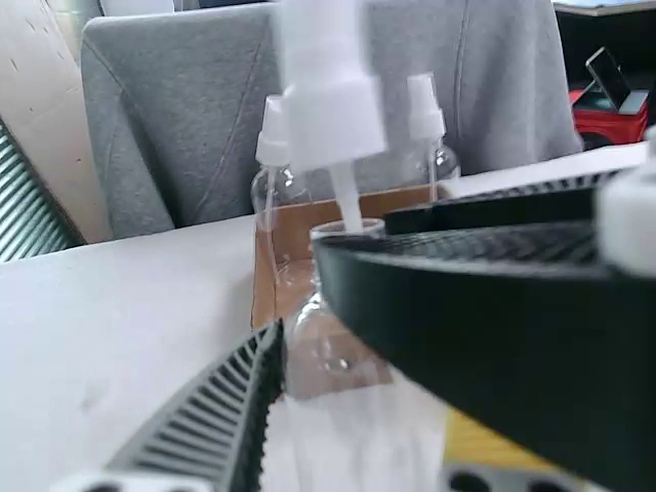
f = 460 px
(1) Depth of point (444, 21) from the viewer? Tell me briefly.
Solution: 473 mm or so.
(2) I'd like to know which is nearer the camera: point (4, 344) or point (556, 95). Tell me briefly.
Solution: Should be point (4, 344).
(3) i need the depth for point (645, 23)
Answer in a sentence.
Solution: It's about 1230 mm away.
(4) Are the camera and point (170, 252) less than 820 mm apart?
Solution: Yes
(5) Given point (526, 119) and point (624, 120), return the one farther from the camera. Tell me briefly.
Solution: Probably point (624, 120).
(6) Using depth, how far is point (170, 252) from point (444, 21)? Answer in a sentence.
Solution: The distance is about 367 mm.
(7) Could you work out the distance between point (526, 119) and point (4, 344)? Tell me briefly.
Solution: Best guess: 577 mm.
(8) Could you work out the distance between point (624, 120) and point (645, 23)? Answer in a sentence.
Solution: My estimate is 425 mm.
